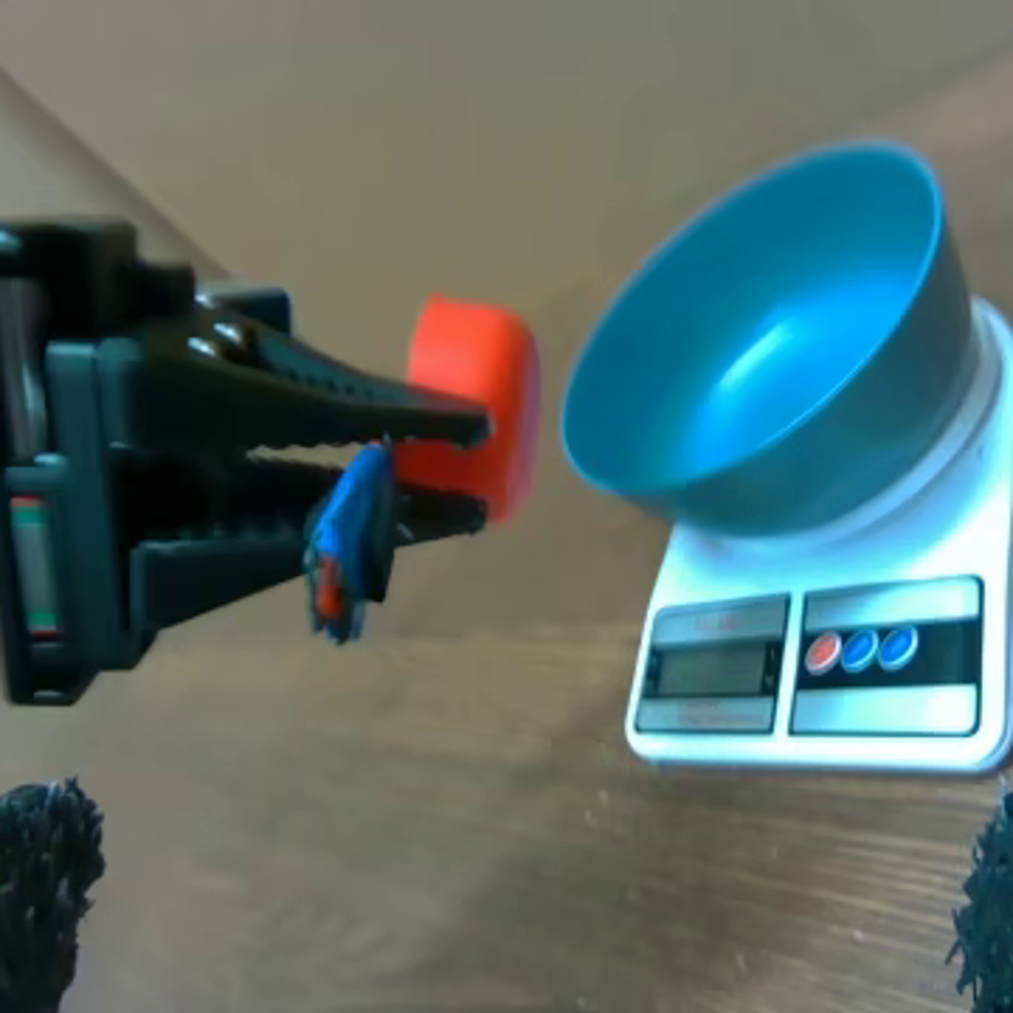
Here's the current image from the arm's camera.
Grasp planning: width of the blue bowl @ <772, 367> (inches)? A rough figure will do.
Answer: around 6 inches
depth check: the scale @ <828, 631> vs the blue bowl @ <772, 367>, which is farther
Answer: the blue bowl
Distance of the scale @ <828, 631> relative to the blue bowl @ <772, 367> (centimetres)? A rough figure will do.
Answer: around 14 centimetres
